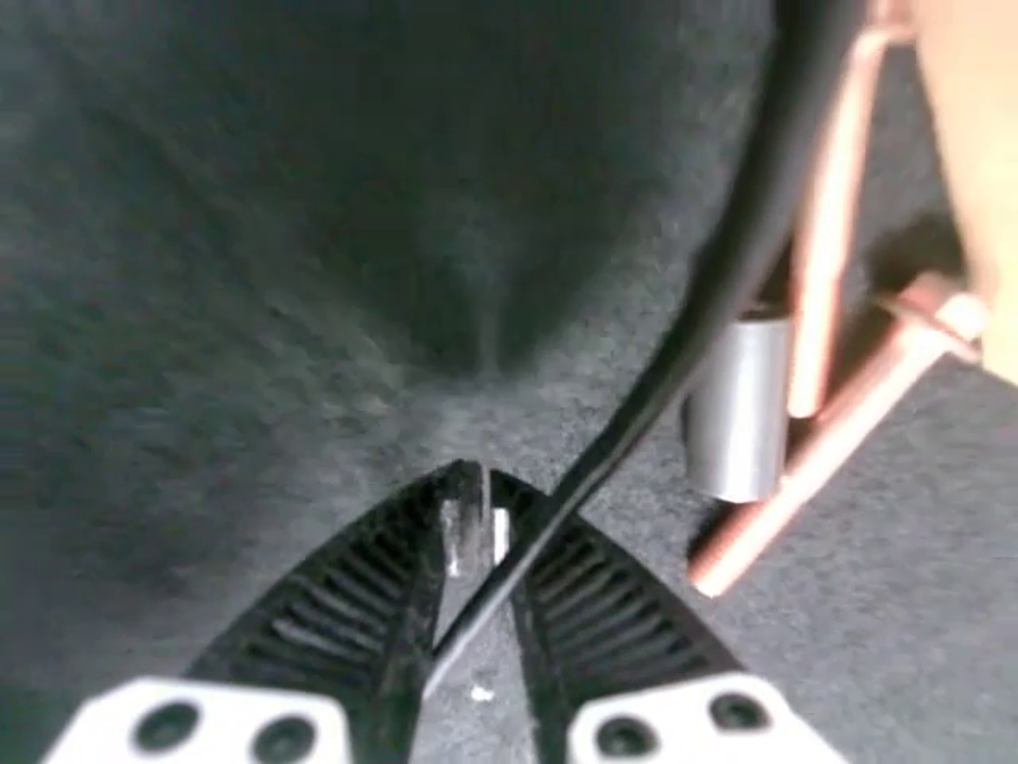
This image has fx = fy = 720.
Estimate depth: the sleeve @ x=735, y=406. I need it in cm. 12.6 cm
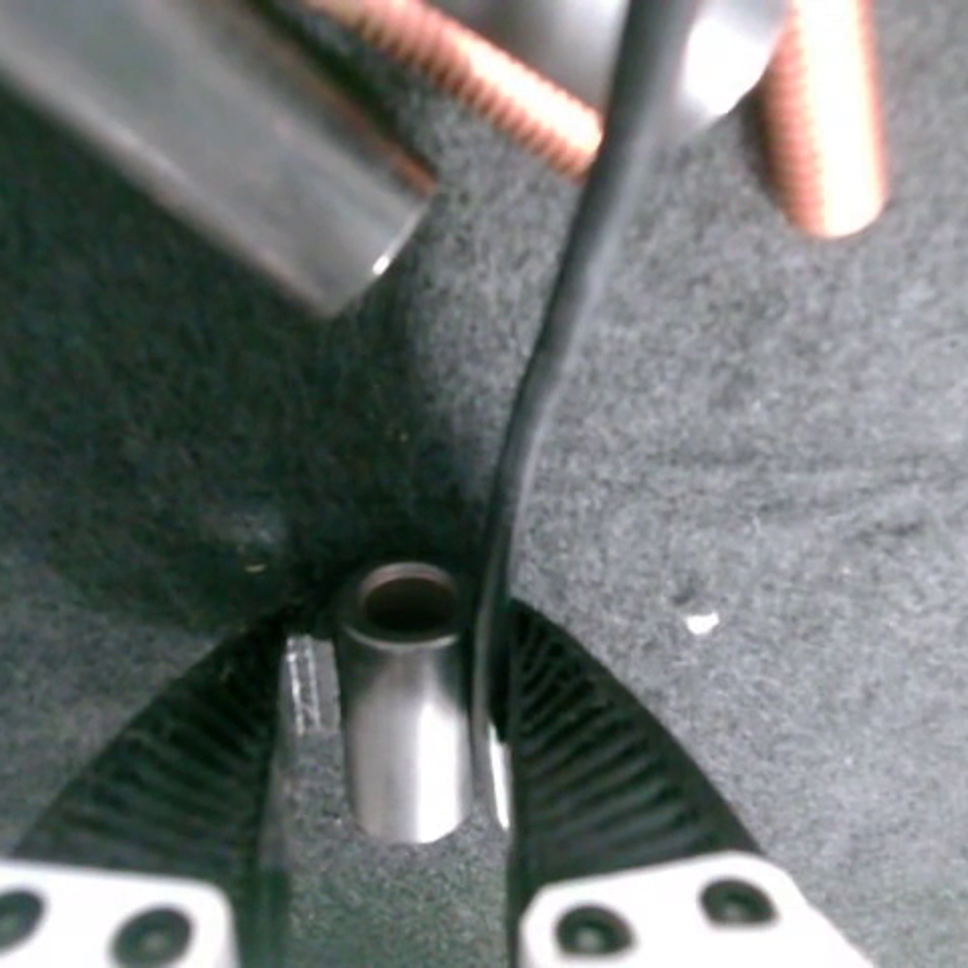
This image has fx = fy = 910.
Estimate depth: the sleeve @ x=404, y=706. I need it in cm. 11.8 cm
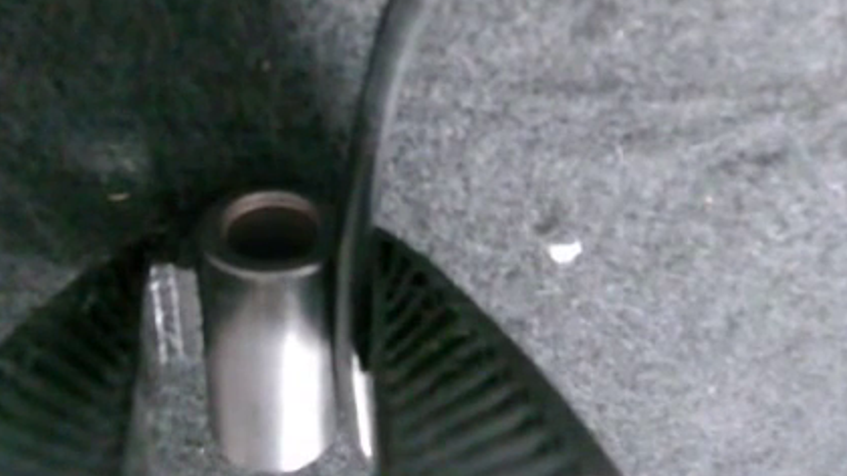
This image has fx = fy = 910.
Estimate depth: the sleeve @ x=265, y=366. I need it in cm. 12.2 cm
